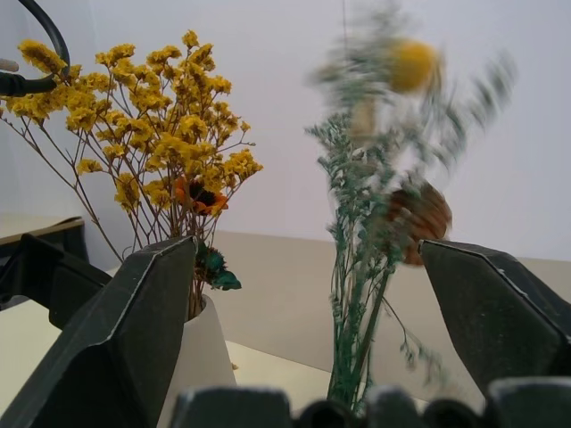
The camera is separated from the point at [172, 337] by 8 centimeters.
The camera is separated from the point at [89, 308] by 6 centimeters.
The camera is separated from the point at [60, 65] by 18 centimeters.
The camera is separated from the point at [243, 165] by 20 centimeters.
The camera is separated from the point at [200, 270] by 23 centimeters.
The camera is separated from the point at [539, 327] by 6 centimeters.
